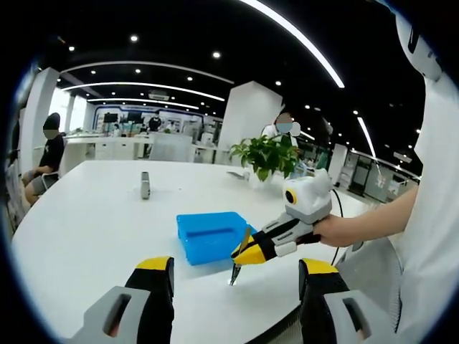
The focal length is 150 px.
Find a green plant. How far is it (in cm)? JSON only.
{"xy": [268, 154], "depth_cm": 72.8}
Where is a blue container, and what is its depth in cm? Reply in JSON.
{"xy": [209, 236], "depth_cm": 36.5}
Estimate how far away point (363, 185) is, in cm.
416.8
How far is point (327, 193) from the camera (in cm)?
20.7
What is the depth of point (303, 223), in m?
0.222
